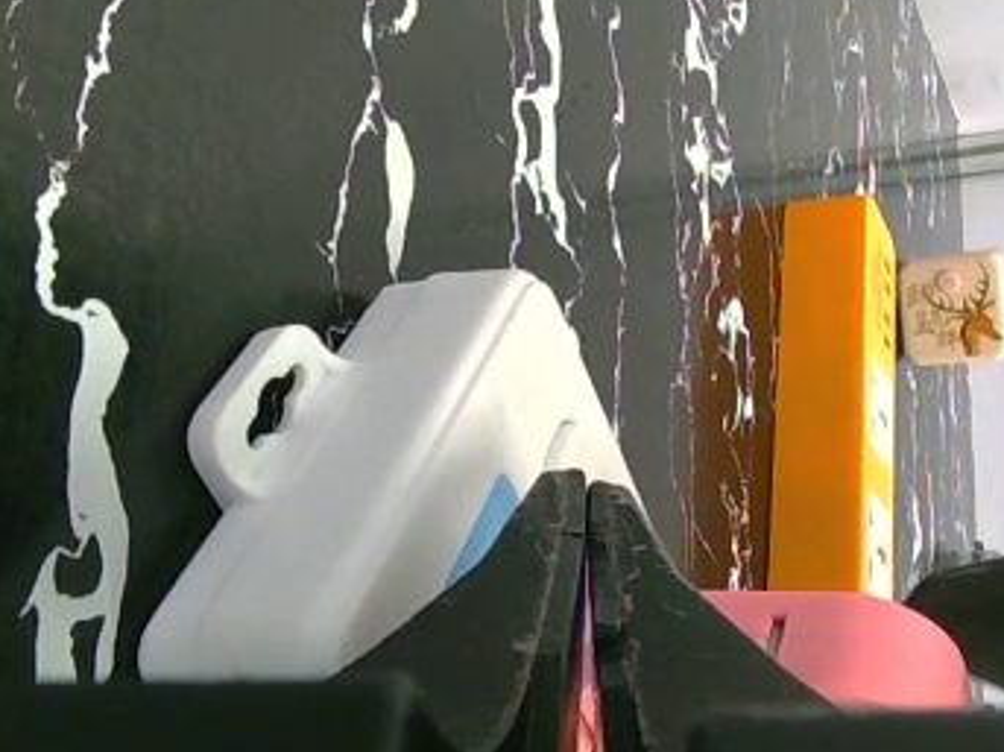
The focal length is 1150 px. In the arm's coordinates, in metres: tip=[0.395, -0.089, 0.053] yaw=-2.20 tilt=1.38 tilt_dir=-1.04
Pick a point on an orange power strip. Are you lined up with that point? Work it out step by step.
Orange power strip: pixel (835, 408)
Going straight down, the gripper lands at: (308, 528)
Offset right in the image ≈ 0.233 m
Offset up in the image ≈ 0.064 m
Image right, in the arm's axes = (cos(yaw), sin(yaw)) = (cos(-2.20), sin(-2.20)) = (-0.589, -0.808)
Image up, in the arm's axes = (-sin(yaw), cos(yaw)) = (0.808, -0.589)
Move = offset right × image right + offset up × image up = 0.233 × (-0.589, -0.808) + 0.064 × (0.808, -0.589) = (-0.086, -0.226) m
Goal = tip + move = (0.395, -0.089) + (-0.086, -0.226) = (0.309, -0.315) m
Length of the move = √((-0.086)² + (-0.226)²) = 0.242 m
Lined up (within 0.02 m)? 0.242 ≥ 0.02, so no
